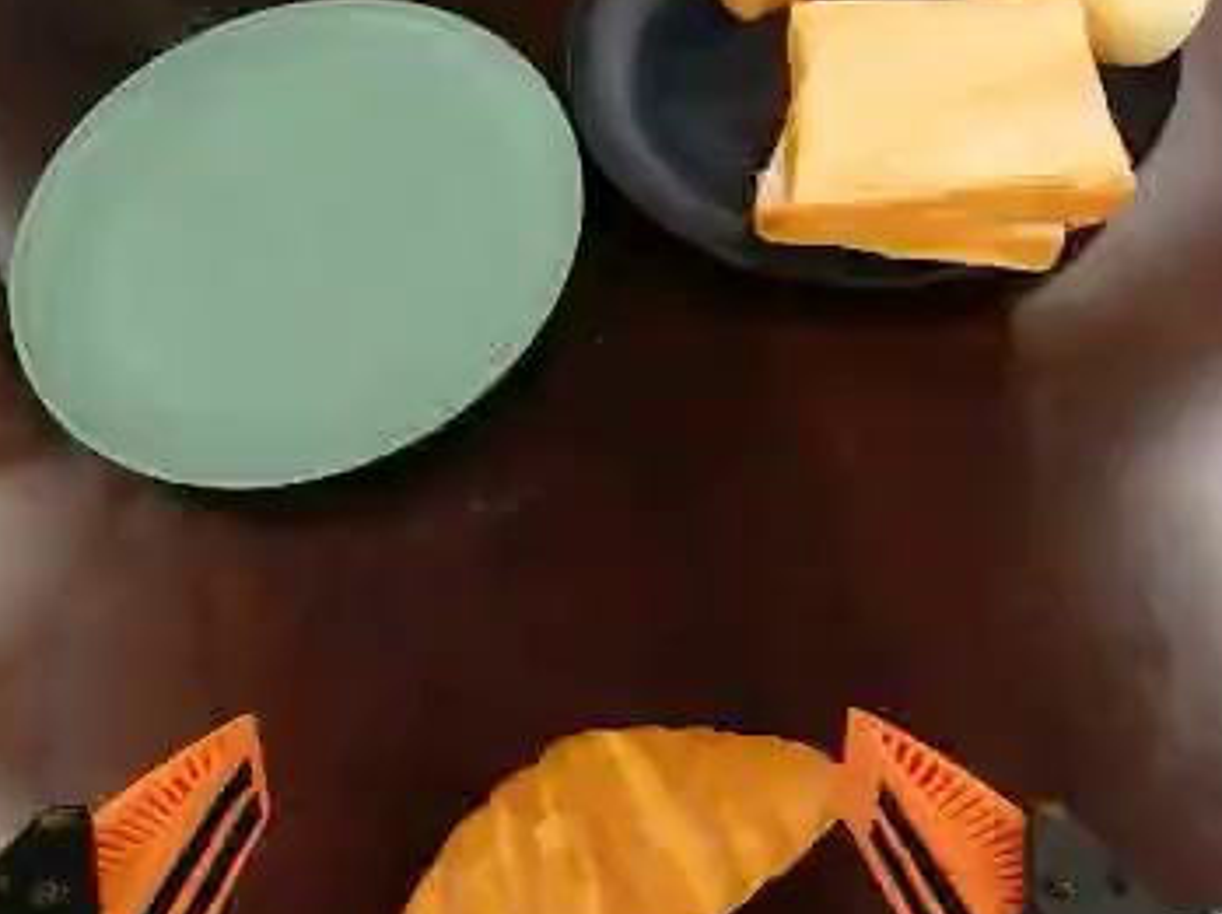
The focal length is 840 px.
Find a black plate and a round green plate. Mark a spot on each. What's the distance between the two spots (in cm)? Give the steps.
Black plate: pixel (677, 89), depth ≈ 38.2 cm
Round green plate: pixel (295, 246), depth ≈ 37.4 cm
Offset in the image plane ≈ 18.7 cm
Depth offset = 38.2 - 37.4 = 0.8 cm
Distance = √(offset in the image plane² + depth offset²) = √(18.7² + 0.8²) = 18.7 cm
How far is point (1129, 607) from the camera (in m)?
0.286
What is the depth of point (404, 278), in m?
0.360
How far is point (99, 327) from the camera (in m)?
0.364
